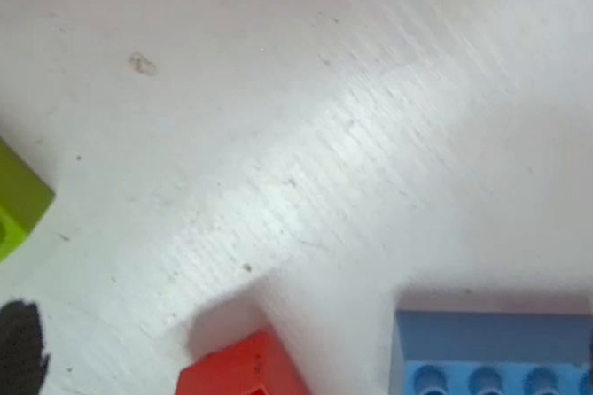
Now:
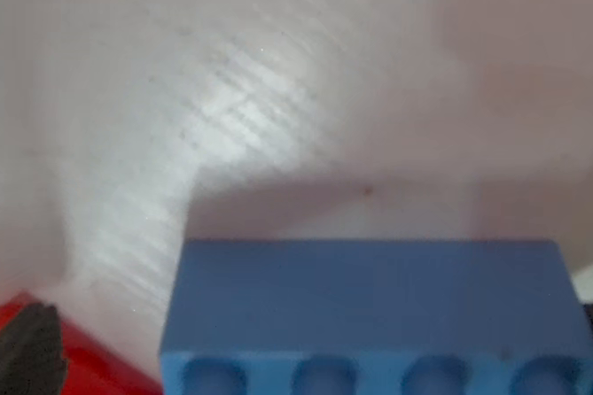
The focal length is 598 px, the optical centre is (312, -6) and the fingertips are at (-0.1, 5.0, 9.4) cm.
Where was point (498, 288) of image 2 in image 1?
[565, 335]
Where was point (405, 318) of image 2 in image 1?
[522, 348]
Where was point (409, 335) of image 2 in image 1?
[525, 357]
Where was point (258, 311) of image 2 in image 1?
[452, 342]
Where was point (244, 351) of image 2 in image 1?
[448, 362]
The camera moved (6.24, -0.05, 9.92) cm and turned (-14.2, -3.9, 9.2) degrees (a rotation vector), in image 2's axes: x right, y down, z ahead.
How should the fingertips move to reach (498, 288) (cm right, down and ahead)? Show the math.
Match in image 1: (565, 335)
Lens distortion: small, but non-square pixels can throw off triangulation
Estimated depth: about 9.3 cm
Right of the camera: about 2.9 cm
Down from the camera: about 4.3 cm
Offset = (right, down, depth) - fingertips = (2.9, 4.3, 9.3) - (-0.1, 5.0, 9.4) = (3.0, -0.7, -0.1) cm
Between the fingers? maybe
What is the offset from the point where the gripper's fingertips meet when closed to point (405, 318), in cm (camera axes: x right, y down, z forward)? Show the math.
Match in image 1: (522, 348)
Lens distortion: small, but non-square pixels can throw off triangulation
Estimated depth: about 8.8 cm
Right of the camera: about 1.4 cm
Down from the camera: about 4.5 cm
Offset = (right, down, depth) - fingertips = (1.4, 4.5, 8.8) - (-0.1, 5.0, 9.4) = (1.5, -0.5, -0.6) cm
Between the fingers? yes
